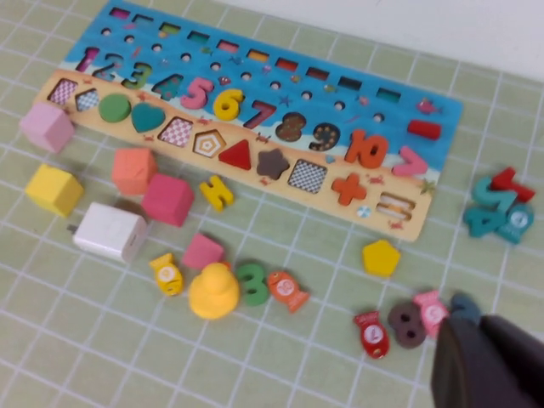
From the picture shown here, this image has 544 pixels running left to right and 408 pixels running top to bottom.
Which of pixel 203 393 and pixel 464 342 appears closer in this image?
pixel 464 342

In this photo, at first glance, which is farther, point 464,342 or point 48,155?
point 48,155

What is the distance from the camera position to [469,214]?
1.729 ft

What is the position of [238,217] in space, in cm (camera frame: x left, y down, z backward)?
(2.8, 0.8, -53.8)

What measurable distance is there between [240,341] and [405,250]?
0.618 ft

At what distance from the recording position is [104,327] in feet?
1.619

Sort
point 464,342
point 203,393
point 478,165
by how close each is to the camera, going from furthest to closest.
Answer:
1. point 478,165
2. point 203,393
3. point 464,342

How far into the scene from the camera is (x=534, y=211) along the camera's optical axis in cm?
53.9

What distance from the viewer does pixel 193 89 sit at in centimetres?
60.3

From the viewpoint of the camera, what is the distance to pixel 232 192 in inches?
21.62

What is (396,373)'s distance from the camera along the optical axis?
1.542 feet

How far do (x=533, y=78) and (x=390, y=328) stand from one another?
0.361 metres

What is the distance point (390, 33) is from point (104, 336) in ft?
1.605

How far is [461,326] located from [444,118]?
1.730 ft

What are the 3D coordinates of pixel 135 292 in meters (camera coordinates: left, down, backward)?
(0.128, 0.082, -0.507)

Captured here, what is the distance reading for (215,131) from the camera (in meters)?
0.582

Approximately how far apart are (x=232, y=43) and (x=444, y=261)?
0.360 meters

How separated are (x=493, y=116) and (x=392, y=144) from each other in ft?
0.418

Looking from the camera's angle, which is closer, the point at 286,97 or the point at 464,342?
the point at 464,342

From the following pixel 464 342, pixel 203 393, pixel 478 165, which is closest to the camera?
pixel 464 342

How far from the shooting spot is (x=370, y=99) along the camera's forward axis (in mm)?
602

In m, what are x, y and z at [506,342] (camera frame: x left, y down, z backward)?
(-0.046, 0.025, -0.099)

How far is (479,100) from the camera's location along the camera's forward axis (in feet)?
1.988
